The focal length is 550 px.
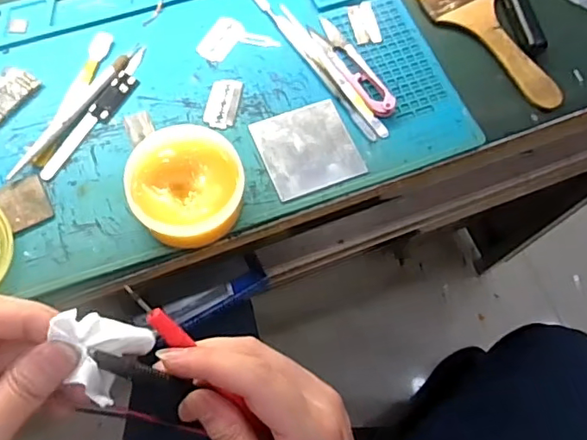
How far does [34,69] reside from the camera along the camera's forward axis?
1.356 ft

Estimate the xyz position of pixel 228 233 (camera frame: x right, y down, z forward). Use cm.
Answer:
(-4.4, 0.9, 37.2)

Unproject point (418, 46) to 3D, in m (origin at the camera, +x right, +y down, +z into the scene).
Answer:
(0.099, -0.138, 0.443)

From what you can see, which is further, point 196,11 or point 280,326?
point 280,326

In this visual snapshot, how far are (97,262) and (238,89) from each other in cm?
16.6

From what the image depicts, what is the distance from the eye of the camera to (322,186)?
1.279ft

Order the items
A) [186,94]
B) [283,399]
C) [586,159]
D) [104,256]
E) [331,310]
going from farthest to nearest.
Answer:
1. [331,310]
2. [586,159]
3. [186,94]
4. [104,256]
5. [283,399]

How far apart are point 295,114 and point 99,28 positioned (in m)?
0.174

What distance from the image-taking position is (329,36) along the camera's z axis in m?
0.441

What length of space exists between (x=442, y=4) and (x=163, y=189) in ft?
0.907

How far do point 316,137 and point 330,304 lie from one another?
0.744 m

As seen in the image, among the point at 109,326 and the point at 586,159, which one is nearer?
the point at 109,326

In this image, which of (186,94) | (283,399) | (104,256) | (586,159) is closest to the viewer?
(283,399)

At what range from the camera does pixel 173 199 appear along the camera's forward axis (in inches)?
14.07

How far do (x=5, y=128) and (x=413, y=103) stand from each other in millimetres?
306

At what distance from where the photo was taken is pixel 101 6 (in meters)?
0.440

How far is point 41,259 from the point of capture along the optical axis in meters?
0.360

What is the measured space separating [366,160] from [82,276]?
213mm

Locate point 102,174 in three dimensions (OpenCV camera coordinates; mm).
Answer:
(-137, -32, 386)

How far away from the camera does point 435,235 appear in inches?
46.96

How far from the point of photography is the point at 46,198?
0.374 m

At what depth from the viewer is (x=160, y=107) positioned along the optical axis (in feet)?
1.350

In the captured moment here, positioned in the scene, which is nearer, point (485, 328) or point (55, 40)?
point (55, 40)
